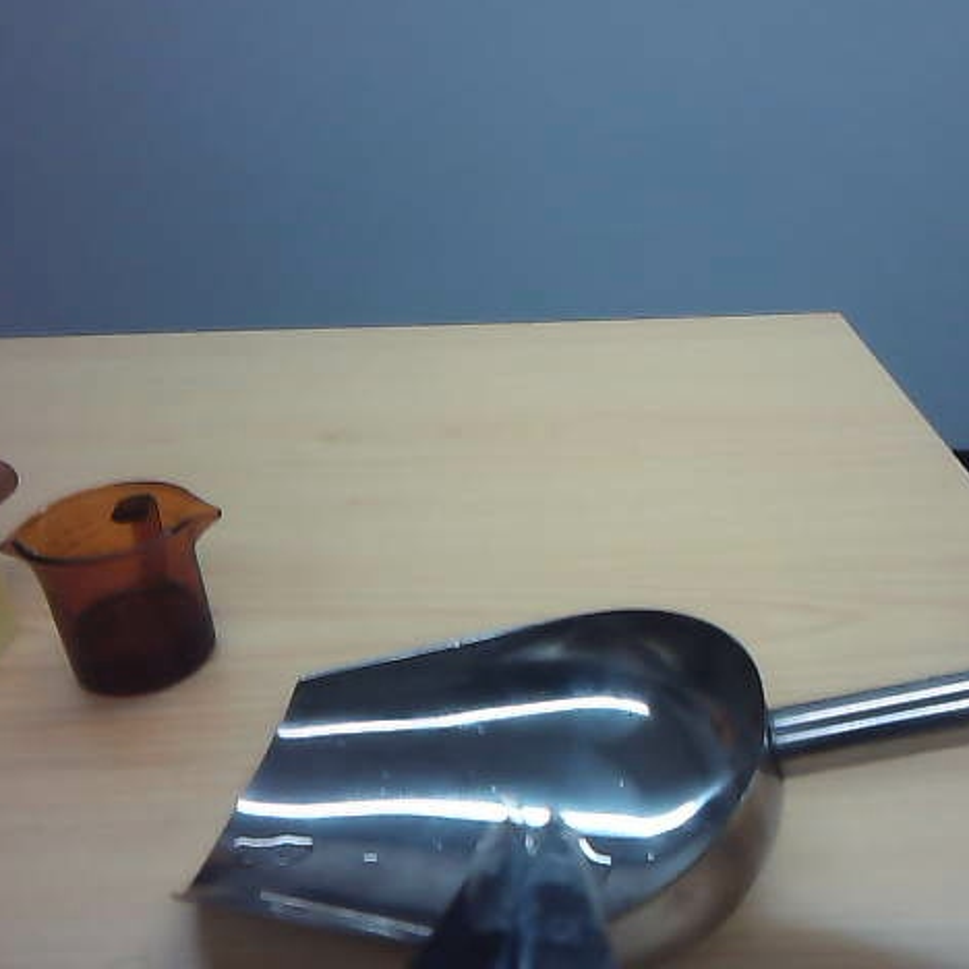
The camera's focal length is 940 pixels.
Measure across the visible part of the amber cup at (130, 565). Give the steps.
Actual size ≈ 8.1 cm
Edges: (87, 489), (191, 673)
Apparent size = sqrt((191 - 87)^2 + (673 - 489)^2) = 211 px
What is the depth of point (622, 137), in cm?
167.7
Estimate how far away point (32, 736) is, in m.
0.330
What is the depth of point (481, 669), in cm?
31.4
